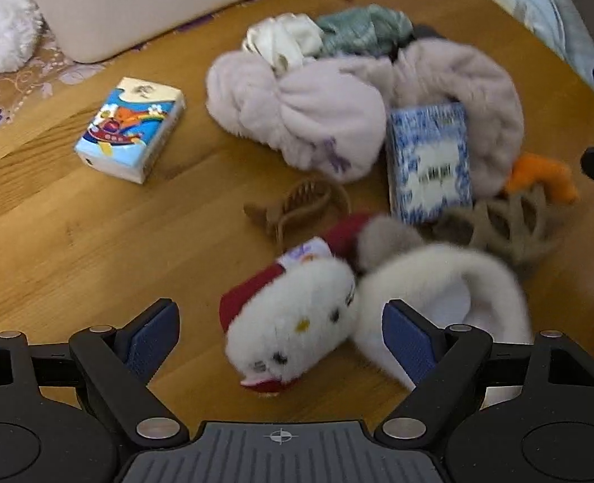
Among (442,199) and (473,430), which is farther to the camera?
(442,199)

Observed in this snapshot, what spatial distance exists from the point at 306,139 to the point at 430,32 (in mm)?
132

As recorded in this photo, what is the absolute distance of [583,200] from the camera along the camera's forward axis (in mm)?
265

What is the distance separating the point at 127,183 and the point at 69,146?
0.188 feet

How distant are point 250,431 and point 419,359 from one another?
6.1 centimetres

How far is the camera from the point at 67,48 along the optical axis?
9.86 inches

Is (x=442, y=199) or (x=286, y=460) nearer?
(x=286, y=460)

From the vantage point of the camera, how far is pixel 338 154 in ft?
0.72

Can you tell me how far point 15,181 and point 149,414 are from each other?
0.25m

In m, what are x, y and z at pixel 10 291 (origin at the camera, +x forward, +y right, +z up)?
(0.213, -0.176, -0.035)

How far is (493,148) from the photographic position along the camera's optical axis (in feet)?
0.75

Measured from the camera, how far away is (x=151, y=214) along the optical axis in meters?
0.24

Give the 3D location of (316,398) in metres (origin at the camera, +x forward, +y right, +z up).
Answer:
(0.205, 0.010, -0.081)

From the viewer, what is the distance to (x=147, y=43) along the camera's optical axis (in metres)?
0.29

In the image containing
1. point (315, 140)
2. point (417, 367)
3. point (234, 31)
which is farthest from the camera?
point (234, 31)

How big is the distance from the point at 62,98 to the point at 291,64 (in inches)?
6.94

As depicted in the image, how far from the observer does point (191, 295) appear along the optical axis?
0.23m

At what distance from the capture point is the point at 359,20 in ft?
0.76

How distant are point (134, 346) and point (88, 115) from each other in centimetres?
22.6

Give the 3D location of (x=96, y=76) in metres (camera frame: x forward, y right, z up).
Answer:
(0.275, -0.154, 0.124)

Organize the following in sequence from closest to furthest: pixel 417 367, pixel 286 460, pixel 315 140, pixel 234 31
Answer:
pixel 286 460
pixel 417 367
pixel 315 140
pixel 234 31

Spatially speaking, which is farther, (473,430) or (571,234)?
(571,234)

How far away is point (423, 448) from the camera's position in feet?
0.20
